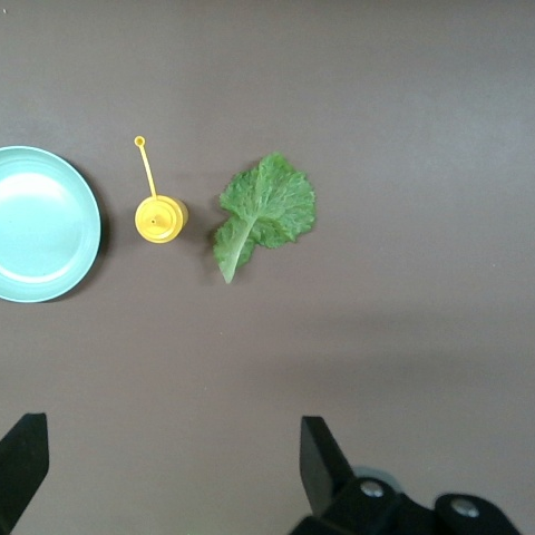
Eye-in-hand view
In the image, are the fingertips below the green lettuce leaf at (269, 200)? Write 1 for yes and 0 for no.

1

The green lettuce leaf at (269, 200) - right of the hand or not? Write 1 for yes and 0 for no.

1

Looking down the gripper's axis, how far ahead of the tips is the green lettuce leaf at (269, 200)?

Approximately 39.7 cm

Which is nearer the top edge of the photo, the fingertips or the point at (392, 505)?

The fingertips

